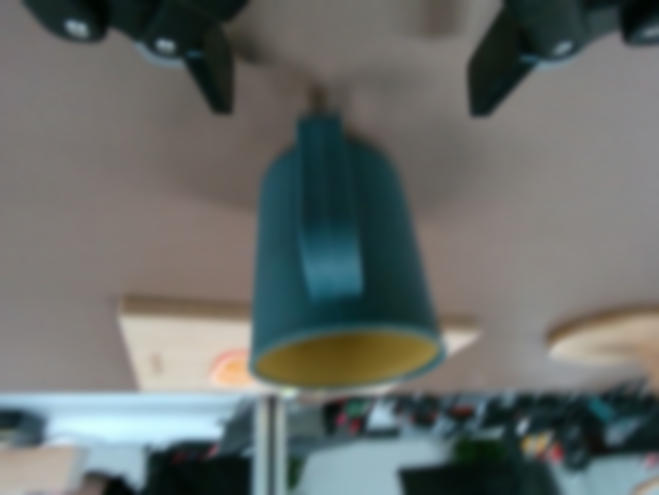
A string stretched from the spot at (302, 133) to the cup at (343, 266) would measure 6 cm.
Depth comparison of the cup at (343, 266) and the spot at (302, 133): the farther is the spot at (302, 133).
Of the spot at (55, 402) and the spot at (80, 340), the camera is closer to the spot at (80, 340).
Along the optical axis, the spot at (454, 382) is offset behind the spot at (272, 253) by 46 cm.
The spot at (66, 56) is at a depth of 15 cm.
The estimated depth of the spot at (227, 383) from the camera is 45 cm.
